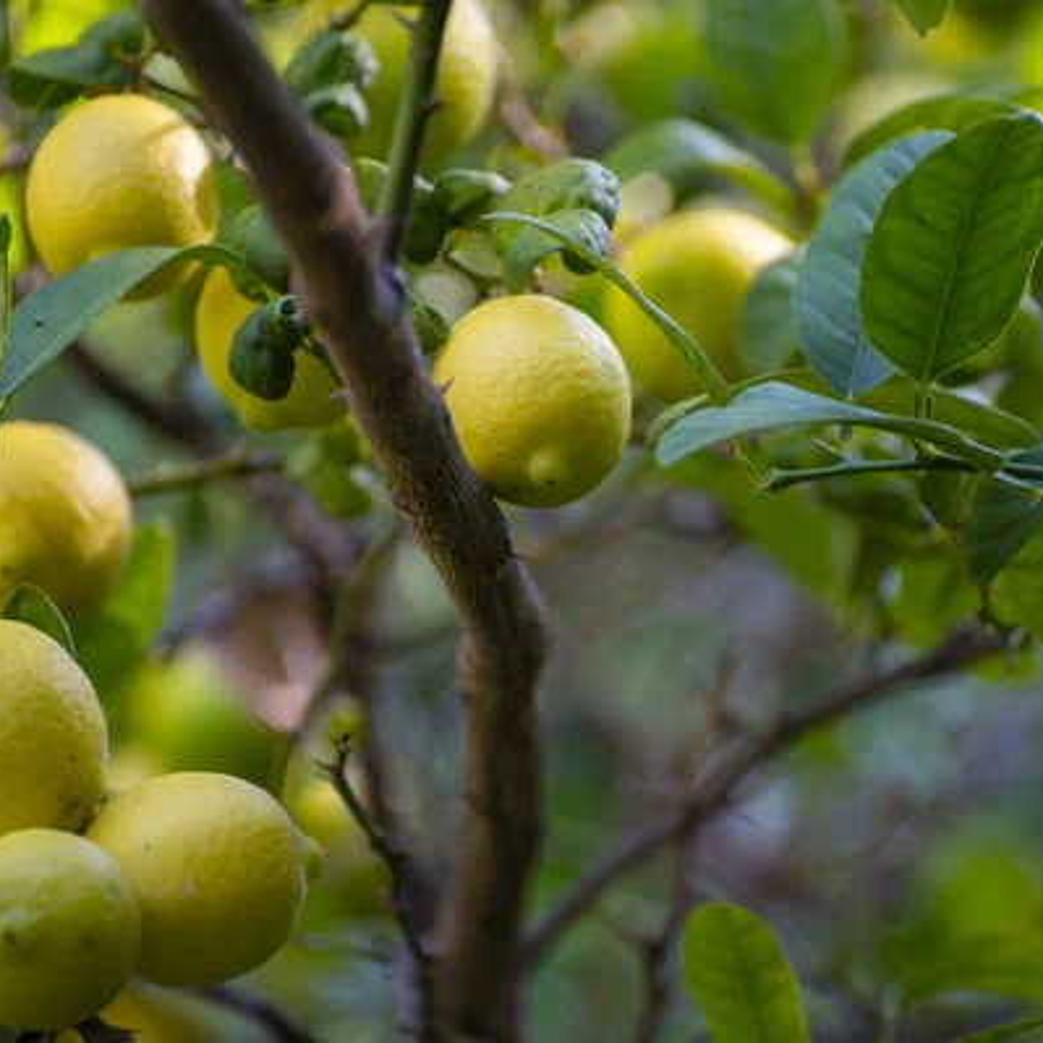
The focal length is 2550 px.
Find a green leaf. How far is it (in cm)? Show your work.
Pixel: (803, 416)
Opposite edges: (673, 424), (1002, 456)
Size in the image = sqrt((1002 - 673)**2 + (456 - 424)**2) = 331 px
Real size ~ 8.5 cm
Depth = focal length * real size / size in the image = 2550 * 8.5 / 331 = 65.5 cm
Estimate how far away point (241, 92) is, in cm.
58.9
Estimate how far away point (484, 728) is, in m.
0.818
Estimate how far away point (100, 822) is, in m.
0.699
